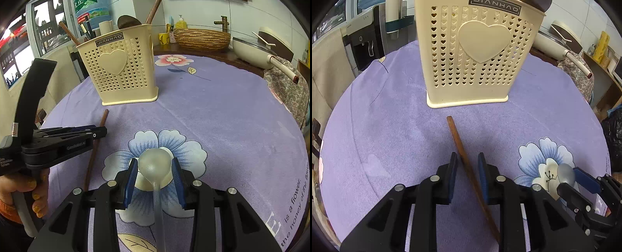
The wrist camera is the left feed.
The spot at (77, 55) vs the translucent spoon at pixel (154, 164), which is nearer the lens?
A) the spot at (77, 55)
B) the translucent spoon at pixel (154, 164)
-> B
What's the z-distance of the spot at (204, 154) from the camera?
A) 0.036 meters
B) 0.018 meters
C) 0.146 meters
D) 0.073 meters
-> C
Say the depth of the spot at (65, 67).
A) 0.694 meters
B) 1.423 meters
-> A
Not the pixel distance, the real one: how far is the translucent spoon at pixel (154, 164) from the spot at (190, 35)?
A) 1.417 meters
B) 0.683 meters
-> B
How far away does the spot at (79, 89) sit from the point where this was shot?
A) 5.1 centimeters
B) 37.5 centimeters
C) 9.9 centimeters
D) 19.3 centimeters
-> B
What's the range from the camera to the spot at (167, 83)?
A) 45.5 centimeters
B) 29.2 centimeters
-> B
